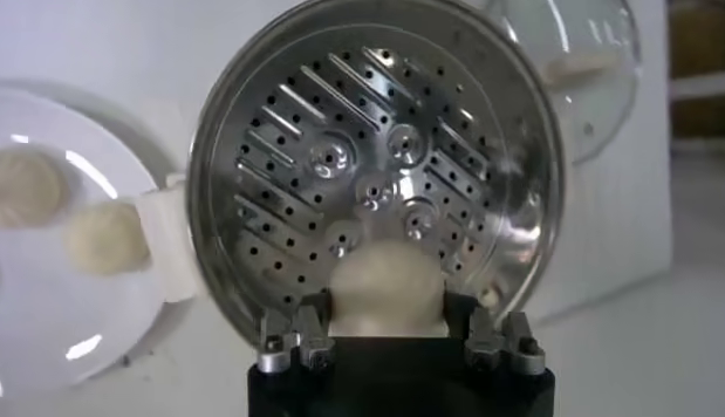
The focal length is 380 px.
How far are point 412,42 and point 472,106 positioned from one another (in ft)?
0.27

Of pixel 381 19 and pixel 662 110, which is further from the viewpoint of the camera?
pixel 662 110

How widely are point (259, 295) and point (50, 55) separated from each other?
32.8 cm

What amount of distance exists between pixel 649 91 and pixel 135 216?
29.23 inches

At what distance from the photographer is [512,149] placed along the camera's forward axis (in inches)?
14.20

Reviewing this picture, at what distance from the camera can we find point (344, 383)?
136mm

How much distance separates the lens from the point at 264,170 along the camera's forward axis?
32.6 cm

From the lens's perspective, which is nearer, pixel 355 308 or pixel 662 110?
pixel 355 308

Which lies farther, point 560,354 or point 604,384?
point 560,354

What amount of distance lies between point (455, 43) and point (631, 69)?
1.355ft

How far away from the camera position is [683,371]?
0.45 m

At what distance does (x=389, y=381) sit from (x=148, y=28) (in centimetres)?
44.3

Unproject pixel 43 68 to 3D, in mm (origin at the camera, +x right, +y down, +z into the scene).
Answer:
(-323, -142, 393)

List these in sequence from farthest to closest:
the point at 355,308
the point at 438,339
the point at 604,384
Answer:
the point at 604,384 > the point at 355,308 > the point at 438,339

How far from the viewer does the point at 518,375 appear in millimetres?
141

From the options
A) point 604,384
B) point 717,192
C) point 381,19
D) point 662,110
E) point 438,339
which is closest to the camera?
point 438,339

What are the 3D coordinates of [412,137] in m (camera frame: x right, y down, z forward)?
(0.046, -0.065, 0.350)

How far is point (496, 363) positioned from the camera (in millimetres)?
145

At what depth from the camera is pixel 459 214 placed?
14.70 inches

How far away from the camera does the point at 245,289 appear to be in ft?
1.07

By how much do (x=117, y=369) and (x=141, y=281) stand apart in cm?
11.8

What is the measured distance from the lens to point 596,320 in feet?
1.91

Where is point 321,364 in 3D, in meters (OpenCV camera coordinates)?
(-0.015, 0.059, 0.145)
